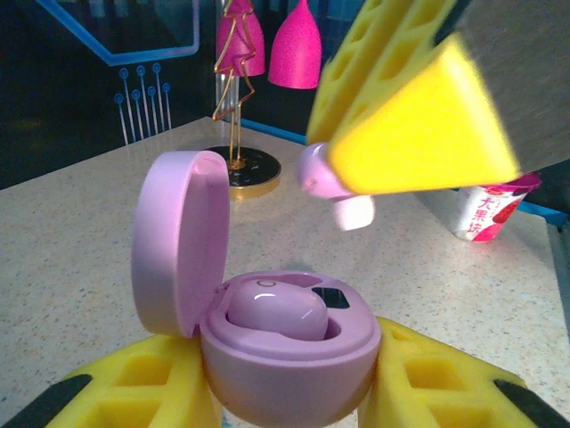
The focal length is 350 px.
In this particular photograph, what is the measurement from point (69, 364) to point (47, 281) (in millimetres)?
112

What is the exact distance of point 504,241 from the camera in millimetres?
491

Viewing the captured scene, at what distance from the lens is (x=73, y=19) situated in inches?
19.56

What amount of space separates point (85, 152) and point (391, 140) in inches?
24.54

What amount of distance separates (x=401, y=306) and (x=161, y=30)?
61.5 cm

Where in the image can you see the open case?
[285, 357]

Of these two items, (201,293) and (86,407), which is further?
(201,293)

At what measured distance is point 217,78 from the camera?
78.4 centimetres

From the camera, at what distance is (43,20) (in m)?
0.464

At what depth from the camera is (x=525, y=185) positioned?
422mm

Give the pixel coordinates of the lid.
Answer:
[177, 241]

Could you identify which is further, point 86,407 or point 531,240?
point 531,240

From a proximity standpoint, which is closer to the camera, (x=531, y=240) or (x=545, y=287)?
(x=545, y=287)

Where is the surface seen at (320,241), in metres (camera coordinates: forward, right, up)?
(0.454, 0.046, -0.036)

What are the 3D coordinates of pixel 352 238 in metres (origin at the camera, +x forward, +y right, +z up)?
(0.464, 0.090, -0.033)

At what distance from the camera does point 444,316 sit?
363 millimetres

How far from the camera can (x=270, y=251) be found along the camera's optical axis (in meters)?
0.425

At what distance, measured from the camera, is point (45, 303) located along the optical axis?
0.329 meters

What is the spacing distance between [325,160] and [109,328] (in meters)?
0.306
